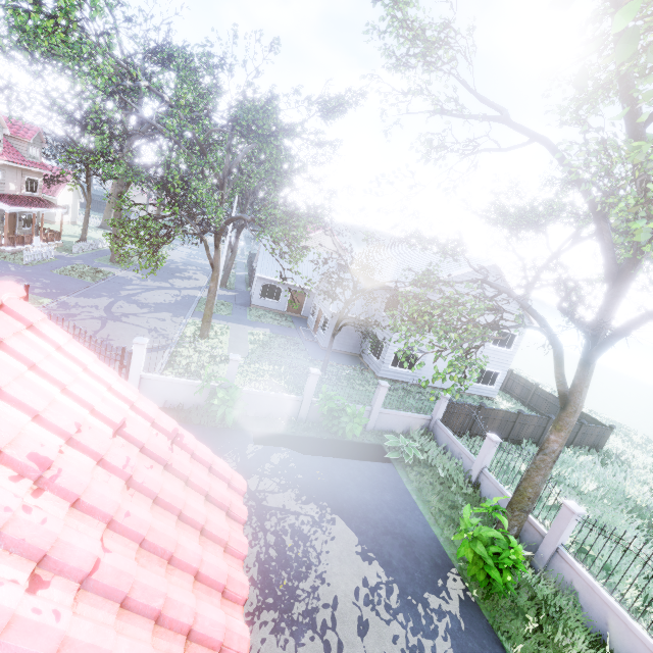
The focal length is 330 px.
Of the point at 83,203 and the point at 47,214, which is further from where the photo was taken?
the point at 83,203

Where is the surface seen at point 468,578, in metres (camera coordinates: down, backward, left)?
(7.01, -9.09, -3.96)

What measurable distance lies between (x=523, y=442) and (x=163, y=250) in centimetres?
4810

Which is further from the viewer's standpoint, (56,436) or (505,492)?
(505,492)

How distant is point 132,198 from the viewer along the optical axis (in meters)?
69.2

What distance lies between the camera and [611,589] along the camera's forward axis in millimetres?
10453

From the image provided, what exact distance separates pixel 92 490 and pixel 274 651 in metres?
5.80

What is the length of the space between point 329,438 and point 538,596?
312 inches

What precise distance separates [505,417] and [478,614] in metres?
10.8

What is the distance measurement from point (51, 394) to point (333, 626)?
291 inches

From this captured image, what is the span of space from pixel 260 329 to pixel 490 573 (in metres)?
19.8

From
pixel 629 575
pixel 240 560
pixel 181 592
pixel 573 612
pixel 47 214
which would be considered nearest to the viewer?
pixel 181 592

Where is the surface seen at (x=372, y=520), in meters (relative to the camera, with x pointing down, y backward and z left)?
(6.06, -10.18, -1.45)

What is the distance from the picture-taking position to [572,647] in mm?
8000

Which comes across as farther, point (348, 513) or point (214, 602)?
point (348, 513)

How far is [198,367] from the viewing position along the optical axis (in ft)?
53.1

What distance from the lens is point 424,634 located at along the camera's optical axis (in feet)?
24.4

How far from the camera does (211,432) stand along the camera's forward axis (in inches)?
471

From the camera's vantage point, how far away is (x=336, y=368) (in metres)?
21.0

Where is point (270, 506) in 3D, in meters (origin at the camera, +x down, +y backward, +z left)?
(5.27, -9.55, 1.63)

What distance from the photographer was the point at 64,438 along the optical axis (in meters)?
3.33

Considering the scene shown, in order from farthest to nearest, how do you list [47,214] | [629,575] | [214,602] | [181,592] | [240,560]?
[47,214] > [629,575] > [240,560] > [214,602] > [181,592]

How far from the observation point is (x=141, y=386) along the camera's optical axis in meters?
12.1
